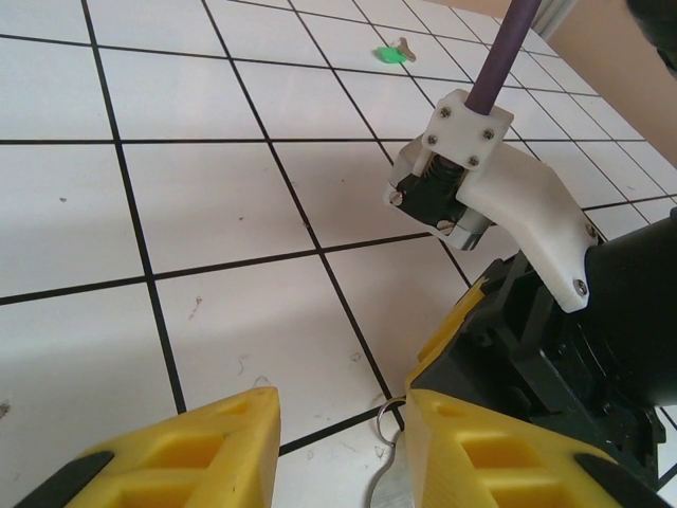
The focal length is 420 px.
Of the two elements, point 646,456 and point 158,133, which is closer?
point 646,456

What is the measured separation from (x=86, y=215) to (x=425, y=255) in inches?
8.27

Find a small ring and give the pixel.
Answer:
(389, 419)

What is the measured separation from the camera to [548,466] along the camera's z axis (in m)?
0.061

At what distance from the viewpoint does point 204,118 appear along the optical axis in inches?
11.66

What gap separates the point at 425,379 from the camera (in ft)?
0.549

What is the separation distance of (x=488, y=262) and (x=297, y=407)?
188 mm

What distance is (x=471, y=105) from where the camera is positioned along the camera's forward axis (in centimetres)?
11.7

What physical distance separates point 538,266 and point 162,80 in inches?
11.35

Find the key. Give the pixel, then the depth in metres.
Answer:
[396,53], 0.462 metres

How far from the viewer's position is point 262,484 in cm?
7.5

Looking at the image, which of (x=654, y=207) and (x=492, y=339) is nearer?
(x=492, y=339)

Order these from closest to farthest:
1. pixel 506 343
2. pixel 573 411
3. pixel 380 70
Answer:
pixel 573 411 < pixel 506 343 < pixel 380 70

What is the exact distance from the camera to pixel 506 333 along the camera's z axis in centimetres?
14.3

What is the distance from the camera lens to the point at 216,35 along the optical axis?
1.189ft

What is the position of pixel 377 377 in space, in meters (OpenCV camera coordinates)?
(0.022, 0.065, 0.226)

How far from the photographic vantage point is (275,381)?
204 millimetres

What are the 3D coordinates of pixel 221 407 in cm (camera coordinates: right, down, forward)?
(-2.2, 2.9, 8.0)

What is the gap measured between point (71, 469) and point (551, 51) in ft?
2.757
